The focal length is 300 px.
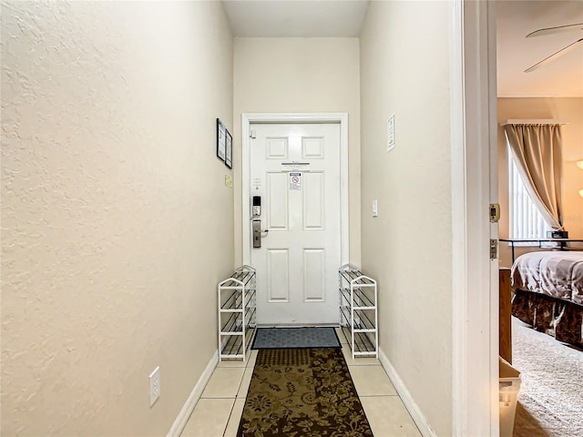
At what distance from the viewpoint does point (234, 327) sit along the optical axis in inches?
103

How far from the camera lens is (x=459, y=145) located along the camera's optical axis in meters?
1.11

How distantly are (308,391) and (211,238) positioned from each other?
44.5 inches

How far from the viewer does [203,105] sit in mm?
1936

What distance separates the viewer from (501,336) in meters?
1.56

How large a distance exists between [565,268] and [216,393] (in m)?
2.85

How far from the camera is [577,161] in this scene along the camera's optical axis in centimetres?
444

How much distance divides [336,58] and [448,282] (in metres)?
2.48

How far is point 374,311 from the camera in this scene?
2279 mm

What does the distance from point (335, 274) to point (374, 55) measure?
192cm

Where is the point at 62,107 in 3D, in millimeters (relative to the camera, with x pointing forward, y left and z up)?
(743, 559, 270)

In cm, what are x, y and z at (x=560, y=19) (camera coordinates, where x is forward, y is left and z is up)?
(274, -242, 179)

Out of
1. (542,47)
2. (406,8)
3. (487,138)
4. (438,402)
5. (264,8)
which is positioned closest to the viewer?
(487,138)

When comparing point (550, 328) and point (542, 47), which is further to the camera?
point (542, 47)

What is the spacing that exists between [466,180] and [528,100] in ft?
15.5

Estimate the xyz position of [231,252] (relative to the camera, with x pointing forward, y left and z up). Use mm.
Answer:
(2736, 536, -307)

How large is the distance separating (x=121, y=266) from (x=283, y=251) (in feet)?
6.69

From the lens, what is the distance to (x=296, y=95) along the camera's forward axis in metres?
2.91

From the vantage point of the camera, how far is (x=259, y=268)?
2949 mm

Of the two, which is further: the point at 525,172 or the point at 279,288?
the point at 525,172

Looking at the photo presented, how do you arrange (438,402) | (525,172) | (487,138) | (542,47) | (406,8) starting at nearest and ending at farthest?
(487,138) → (438,402) → (406,8) → (542,47) → (525,172)

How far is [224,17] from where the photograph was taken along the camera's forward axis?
2537 mm

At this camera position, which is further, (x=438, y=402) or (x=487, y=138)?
(x=438, y=402)
